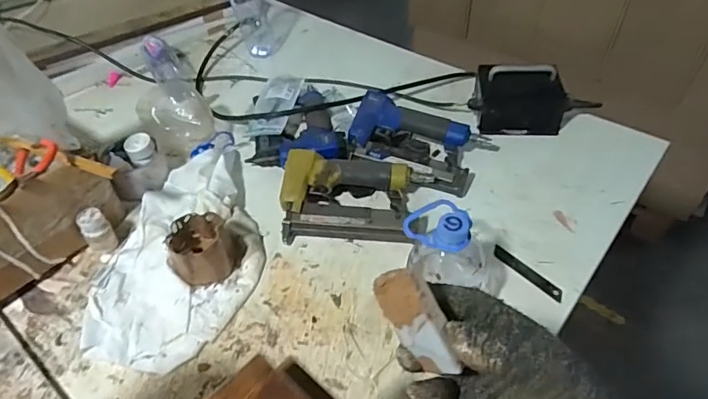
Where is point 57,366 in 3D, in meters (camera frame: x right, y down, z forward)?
(-0.328, 0.185, 0.547)

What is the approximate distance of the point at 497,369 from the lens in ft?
0.926

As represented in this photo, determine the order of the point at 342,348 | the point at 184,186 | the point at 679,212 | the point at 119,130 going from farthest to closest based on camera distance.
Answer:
1. the point at 679,212
2. the point at 119,130
3. the point at 184,186
4. the point at 342,348

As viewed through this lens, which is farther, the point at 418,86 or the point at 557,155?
the point at 418,86

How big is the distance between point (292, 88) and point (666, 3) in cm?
110.0

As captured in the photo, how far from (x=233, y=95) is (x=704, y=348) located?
4.831 feet

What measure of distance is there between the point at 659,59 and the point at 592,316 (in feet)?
2.650

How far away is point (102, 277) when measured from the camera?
62.6 cm

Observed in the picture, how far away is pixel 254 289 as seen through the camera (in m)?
0.604

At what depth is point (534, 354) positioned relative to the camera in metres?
0.280

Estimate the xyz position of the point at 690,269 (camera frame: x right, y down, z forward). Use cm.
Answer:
(109.9, 22.9, 161.6)

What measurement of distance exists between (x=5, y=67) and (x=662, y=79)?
4.985 ft

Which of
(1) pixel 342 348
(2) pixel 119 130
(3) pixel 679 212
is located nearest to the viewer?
(1) pixel 342 348

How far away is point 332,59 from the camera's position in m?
1.051

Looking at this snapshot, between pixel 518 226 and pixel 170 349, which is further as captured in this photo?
pixel 518 226

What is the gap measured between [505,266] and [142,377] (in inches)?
17.23

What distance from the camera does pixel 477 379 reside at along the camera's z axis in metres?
0.320

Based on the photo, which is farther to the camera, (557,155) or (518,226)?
(557,155)

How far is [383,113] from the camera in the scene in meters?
0.766

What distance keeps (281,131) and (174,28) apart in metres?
0.414

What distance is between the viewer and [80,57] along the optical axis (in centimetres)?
92.8

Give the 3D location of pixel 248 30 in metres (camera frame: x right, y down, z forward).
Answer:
(-0.222, -0.358, 1.044)

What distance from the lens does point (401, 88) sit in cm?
89.1
